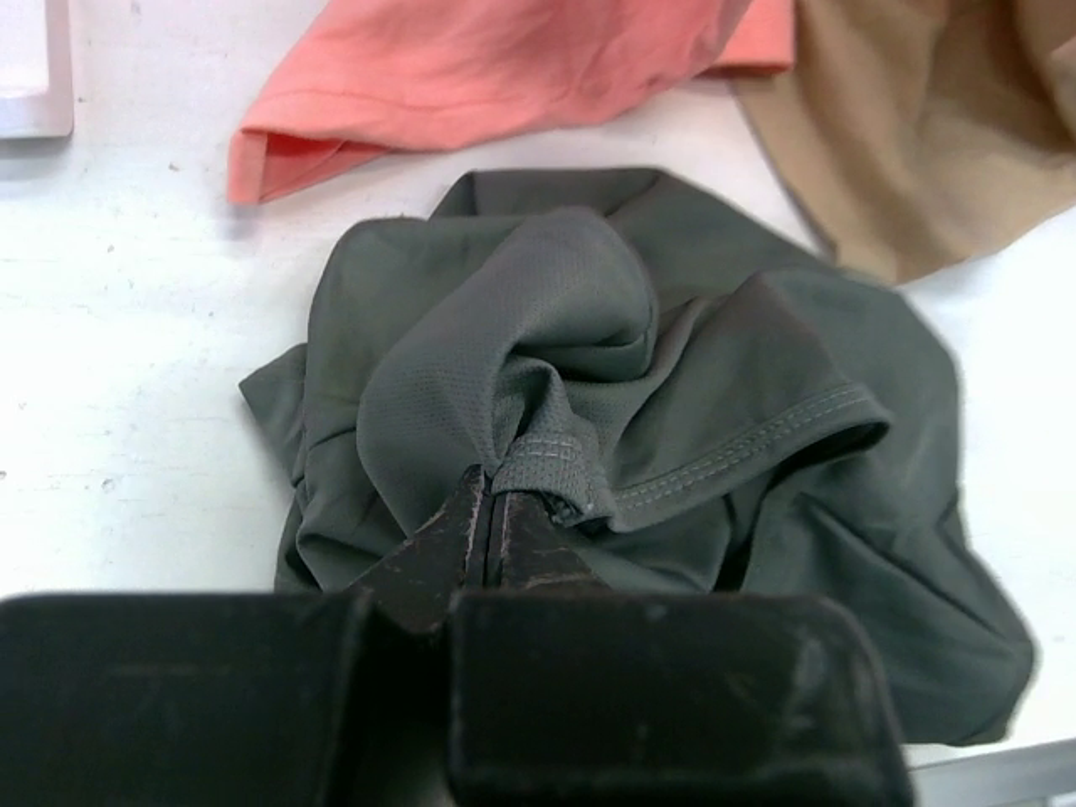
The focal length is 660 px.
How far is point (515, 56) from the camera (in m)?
0.30
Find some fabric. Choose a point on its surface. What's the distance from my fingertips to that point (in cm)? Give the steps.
Where the fingertips would meet: pixel (501, 484), depth: about 14.9 cm
Fabric: pixel (730, 407), depth: about 19.5 cm
Ahead = object depth - fingertip depth = 19.5 - 14.9 = 4.6 cm
Right of the fingertips: about 6.6 cm
Down from the fingertips: about -1.7 cm
Total distance = sqrt(ahead^2 + right^2 + down^2) = sqrt(4.6^2 + 6.6^2 + (-1.7)^2) = 8.2 cm
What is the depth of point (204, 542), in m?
0.23
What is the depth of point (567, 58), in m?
0.31
